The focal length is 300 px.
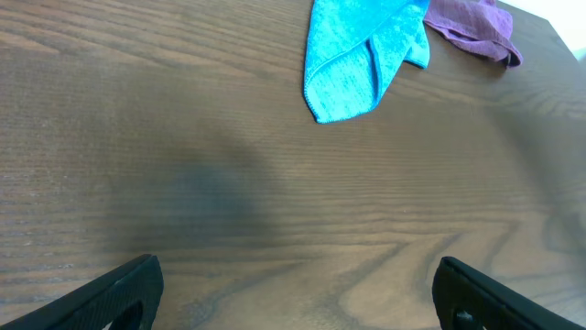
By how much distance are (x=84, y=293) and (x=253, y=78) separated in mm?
257

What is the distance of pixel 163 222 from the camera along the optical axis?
20.6 centimetres

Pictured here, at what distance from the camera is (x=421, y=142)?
0.361 meters

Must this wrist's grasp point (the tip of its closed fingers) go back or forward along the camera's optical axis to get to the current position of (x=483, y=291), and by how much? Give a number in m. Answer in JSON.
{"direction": "back", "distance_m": 0.024}

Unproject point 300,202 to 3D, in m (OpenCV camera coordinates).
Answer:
(0.005, 0.032, 0.257)

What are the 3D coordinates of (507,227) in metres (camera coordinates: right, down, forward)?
(0.259, 0.076, 0.359)

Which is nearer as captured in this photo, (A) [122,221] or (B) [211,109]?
(A) [122,221]

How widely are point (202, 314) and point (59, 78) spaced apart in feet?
0.657

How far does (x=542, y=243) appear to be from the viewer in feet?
1.224

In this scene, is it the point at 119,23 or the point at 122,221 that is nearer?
the point at 122,221

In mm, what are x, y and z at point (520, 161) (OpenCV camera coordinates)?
(336, -5, 438)

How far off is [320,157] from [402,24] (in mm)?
278

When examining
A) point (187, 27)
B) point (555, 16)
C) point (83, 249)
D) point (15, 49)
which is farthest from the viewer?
point (555, 16)

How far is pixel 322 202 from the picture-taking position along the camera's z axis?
0.875 ft

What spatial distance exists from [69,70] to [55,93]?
2.3 cm

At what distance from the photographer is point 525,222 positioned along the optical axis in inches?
14.88

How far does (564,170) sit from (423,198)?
0.346m

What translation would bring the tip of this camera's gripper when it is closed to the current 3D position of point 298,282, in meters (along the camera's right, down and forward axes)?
(0.004, 0.056, 0.131)

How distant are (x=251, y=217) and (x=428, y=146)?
24.7 cm

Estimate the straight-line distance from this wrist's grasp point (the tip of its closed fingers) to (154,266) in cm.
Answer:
4.3

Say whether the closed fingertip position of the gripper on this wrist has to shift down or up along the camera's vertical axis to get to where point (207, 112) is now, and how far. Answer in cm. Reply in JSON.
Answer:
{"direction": "up", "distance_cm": 8.0}

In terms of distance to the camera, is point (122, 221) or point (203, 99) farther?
point (203, 99)

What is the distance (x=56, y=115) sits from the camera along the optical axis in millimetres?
207

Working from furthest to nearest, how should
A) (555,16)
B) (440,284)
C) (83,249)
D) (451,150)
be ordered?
(555,16), (451,150), (83,249), (440,284)

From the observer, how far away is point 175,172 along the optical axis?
0.735ft

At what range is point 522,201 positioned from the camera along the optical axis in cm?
39.6

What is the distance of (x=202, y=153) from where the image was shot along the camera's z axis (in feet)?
0.787
